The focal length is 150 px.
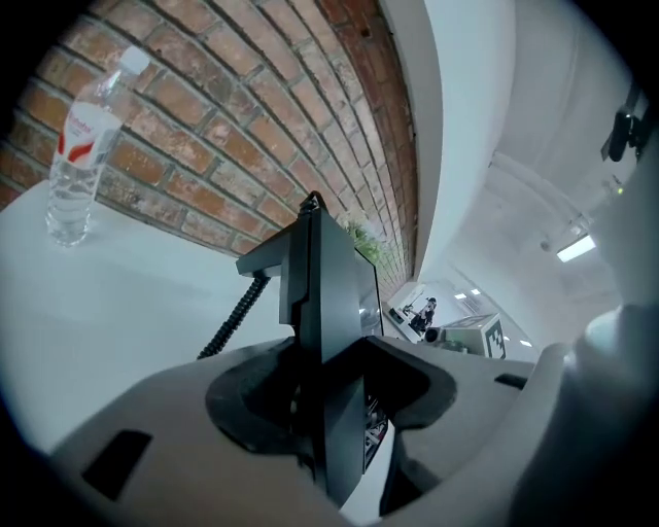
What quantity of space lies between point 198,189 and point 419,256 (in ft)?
5.772

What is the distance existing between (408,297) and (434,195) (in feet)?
8.638

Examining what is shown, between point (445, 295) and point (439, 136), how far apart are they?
5388mm

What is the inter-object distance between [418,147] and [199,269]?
0.777 metres

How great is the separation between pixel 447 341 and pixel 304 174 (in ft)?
1.393

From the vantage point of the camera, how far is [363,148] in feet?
1.304

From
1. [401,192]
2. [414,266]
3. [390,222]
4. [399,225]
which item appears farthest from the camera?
[414,266]

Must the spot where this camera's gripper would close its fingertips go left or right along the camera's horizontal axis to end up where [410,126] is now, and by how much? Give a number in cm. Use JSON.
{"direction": "right", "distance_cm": 27.7}

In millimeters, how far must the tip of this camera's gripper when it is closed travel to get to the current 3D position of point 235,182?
337

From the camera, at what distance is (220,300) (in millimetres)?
267

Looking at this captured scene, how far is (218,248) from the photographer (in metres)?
0.331

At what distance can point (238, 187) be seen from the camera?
0.914ft

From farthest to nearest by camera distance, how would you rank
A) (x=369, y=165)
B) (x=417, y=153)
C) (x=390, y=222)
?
1. (x=390, y=222)
2. (x=417, y=153)
3. (x=369, y=165)

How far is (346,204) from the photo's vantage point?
51.0cm

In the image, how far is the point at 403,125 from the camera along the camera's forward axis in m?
0.404

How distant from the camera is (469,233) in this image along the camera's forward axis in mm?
2415

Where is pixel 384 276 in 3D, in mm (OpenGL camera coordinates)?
(501, -126, -1412)

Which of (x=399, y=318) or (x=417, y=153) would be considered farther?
(x=399, y=318)

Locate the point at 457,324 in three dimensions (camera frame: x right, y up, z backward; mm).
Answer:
(166, -82, -164)

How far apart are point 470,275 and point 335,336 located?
11.239 feet

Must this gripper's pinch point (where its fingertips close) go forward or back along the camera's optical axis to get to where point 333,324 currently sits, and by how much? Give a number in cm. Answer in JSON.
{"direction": "back", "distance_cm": 2.1}

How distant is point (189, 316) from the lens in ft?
0.624

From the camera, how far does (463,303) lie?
4189 millimetres

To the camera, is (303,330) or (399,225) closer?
(303,330)

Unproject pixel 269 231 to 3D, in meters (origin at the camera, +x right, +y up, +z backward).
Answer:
(-0.164, 0.085, -0.395)

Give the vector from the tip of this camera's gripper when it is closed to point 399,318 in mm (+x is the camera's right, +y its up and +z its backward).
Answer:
(773, -588, -1544)

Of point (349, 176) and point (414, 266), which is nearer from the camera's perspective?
point (349, 176)
